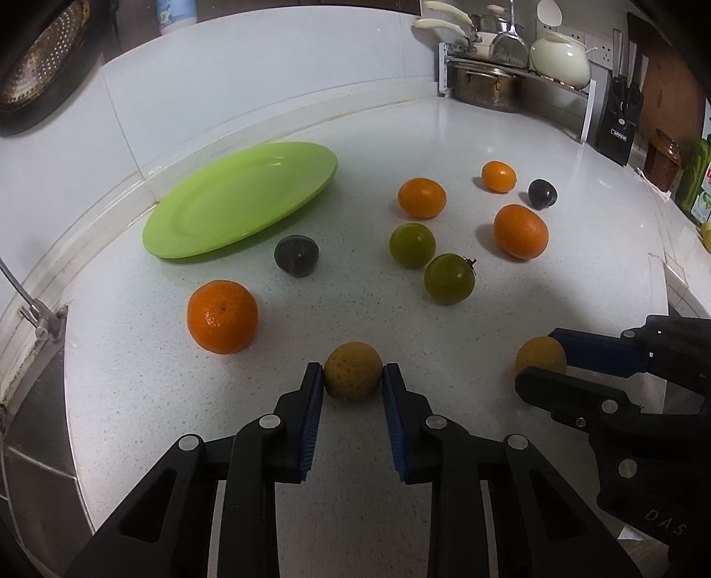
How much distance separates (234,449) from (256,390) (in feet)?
0.227

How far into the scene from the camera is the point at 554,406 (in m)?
0.078

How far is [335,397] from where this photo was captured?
0.367 ft

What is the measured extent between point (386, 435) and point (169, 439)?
0.386 feet

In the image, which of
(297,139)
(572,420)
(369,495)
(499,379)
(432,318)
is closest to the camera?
(572,420)

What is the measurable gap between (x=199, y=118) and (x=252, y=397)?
15.36 inches

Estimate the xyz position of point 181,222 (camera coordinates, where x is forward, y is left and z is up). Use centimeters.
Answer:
(23.4, 17.6, 8.2)

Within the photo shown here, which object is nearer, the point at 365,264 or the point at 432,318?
the point at 432,318

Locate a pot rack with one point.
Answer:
[543, 76]

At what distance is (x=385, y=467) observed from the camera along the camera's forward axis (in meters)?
0.101

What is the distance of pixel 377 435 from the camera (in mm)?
111

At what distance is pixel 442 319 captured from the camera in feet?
0.474

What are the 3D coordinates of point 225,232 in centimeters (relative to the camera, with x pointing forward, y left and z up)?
(20.4, 10.6, 5.8)

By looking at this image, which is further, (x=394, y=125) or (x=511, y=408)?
(x=394, y=125)

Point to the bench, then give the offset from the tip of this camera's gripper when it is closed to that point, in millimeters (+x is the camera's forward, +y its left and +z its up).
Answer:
(445,134), offset (207, -140, 287)

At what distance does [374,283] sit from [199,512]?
14.6 centimetres

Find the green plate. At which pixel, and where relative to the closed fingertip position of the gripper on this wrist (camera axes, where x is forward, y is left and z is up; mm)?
(222, 214), offset (105, 126, 120)

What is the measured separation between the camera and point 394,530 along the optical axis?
0.083 meters

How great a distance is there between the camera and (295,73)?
13.02 inches

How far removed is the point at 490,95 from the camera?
44.8 cm
